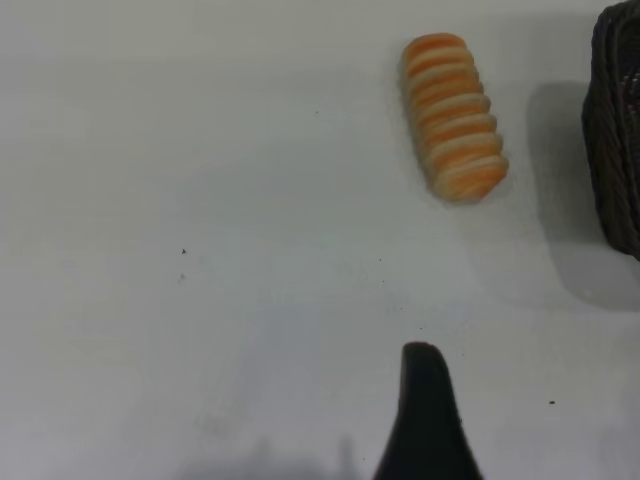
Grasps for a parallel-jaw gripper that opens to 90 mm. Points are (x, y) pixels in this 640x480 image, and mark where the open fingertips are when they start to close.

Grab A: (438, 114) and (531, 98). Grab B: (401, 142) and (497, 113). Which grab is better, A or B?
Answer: B

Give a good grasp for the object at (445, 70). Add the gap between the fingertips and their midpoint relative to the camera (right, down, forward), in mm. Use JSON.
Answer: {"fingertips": [[399, 130], [495, 109]], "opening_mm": 85, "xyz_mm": [101, -106, 513]}

